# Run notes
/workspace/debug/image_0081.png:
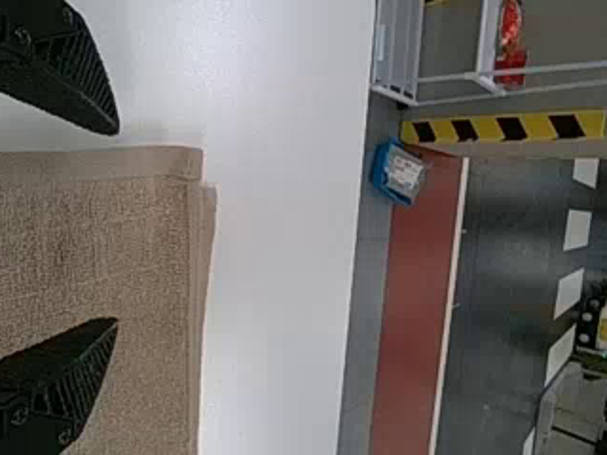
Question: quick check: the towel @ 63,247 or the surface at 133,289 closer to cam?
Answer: towel @ 63,247

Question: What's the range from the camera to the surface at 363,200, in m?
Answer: 1.95

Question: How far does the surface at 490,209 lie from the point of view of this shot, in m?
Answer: 3.36

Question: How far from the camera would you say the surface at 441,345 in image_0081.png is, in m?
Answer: 2.93

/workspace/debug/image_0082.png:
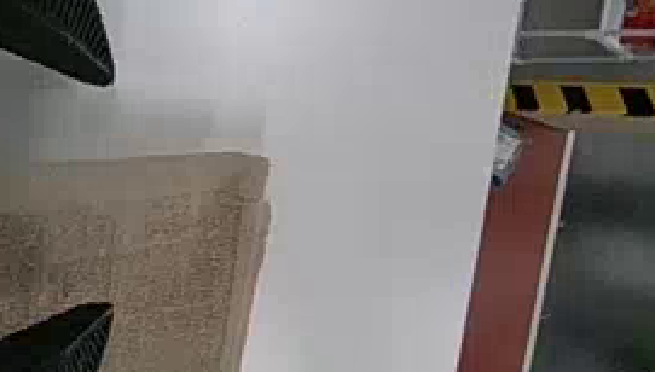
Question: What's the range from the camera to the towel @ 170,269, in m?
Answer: 0.23

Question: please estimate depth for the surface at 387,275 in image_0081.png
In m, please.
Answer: 2.26

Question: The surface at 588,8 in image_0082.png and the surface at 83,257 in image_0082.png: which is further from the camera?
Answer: surface at 588,8 in image_0082.png

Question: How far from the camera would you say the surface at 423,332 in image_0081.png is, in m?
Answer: 2.71

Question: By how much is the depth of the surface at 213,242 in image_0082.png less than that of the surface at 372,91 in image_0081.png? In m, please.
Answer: 1.61

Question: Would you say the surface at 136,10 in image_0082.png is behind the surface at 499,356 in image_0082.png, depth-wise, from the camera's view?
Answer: No

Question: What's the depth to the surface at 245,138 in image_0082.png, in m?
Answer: 0.25

